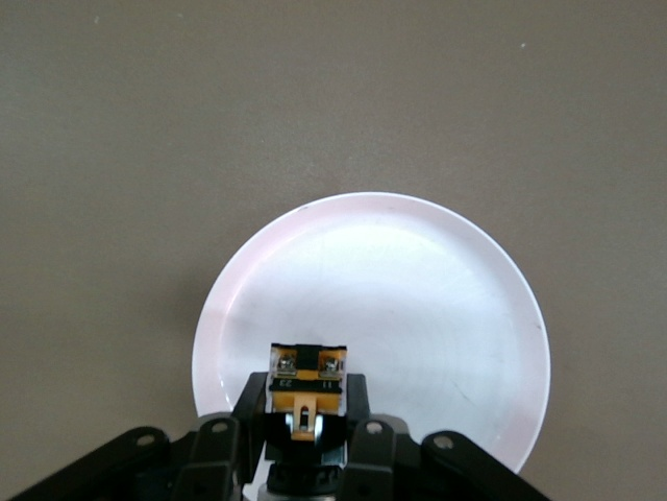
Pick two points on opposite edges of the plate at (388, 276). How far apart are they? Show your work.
Actual size ~ 17.5 cm
Edges: (212, 289), (548, 349)
Apparent size = sqrt((548 - 212)**2 + (349 - 289)**2) = 341 px
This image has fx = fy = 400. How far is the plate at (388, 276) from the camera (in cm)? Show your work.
Depth = focal length * actual size / apparent size = 400 * 17.5 / 341 = 20.5 cm
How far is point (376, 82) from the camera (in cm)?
22.3
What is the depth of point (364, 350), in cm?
21.8
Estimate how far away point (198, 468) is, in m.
0.095
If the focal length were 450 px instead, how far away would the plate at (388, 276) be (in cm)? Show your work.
Depth = focal length * actual size / apparent size = 450 * 17.5 / 341 = 23.1 cm
